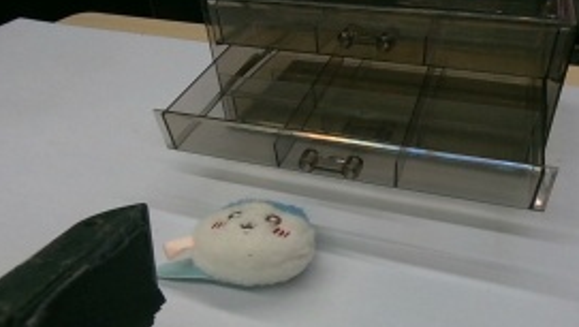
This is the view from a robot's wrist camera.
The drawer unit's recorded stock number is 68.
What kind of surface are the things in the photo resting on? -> They are resting on a flat, pale white surface.
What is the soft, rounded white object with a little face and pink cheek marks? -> It is a small plush toy.
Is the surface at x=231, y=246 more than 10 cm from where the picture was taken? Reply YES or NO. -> YES
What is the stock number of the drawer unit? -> Number 68
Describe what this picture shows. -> A small white plush toy with a face lies on a pale surface in front of a see-through smoky drawer unit with one drawer pulled open, and a dark gripper part shows at the lower left.
